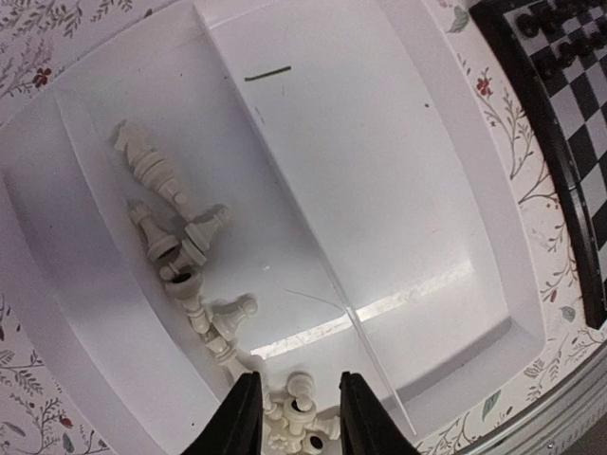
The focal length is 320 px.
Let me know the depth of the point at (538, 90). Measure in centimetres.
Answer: Roughly 16.1 centimetres.
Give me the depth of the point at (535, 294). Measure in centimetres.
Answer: Roughly 15.4 centimetres.
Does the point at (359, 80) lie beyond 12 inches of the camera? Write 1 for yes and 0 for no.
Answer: 0
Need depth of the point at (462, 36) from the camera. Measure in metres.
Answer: Roughly 0.168 metres.
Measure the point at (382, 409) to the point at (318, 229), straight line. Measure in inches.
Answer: Roughly 4.2 inches.
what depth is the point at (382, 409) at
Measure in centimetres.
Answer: Roughly 7.1 centimetres.
